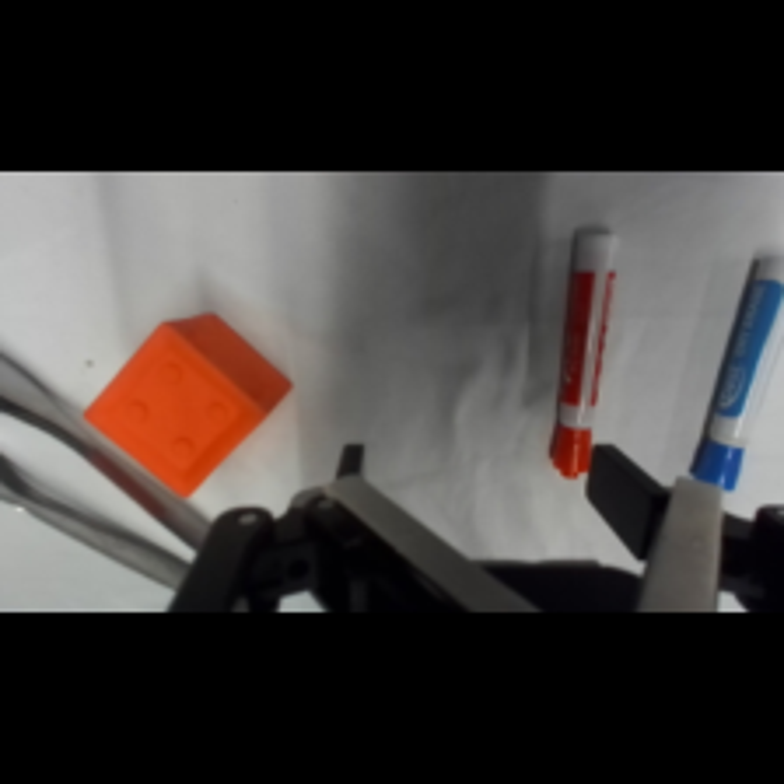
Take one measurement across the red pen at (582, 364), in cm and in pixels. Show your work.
Actual span ~ 13.0 cm
Opposite edges: (570, 477), (597, 230)
Span in pixels = sqrt((597 - 570)**2 + (477 - 230)**2) = 248 px
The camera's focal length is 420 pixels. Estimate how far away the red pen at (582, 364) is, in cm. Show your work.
Depth = focal length * actual span / span in pixels = 420 * 13.0 / 248 = 22.0 cm
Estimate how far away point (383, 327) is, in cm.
22.5
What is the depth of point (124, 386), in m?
0.179
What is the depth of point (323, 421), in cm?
23.7
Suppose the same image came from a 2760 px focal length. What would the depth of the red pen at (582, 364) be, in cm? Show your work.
Depth = focal length * actual span / span in pixels = 2760 * 13.0 / 248 = 144.7 cm
